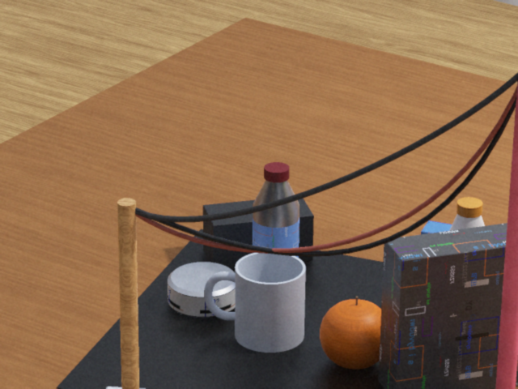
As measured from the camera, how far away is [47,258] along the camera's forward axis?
2.483 metres

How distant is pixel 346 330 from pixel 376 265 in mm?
280

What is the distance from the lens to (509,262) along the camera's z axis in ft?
6.618

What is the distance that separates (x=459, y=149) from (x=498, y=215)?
0.697 ft

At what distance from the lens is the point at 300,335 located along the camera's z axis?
90.20 inches

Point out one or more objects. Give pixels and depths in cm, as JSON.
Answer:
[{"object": "can", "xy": [193, 288], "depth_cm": 234.1}]

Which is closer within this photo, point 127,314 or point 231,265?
point 127,314

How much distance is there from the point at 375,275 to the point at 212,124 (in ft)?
1.667

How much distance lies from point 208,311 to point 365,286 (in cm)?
20.8

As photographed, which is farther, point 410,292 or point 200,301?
point 200,301

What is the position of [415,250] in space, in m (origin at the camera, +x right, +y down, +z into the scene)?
(0.167, 0.059, 2.123)

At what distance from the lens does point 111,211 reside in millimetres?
2604

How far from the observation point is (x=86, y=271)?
8.053 feet

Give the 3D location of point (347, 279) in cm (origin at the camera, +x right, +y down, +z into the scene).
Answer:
(10.9, 10.4, 243.9)

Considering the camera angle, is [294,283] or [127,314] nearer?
[127,314]

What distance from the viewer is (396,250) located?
212.0 cm

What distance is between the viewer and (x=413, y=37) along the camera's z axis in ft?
16.179

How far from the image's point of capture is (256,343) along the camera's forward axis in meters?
2.275
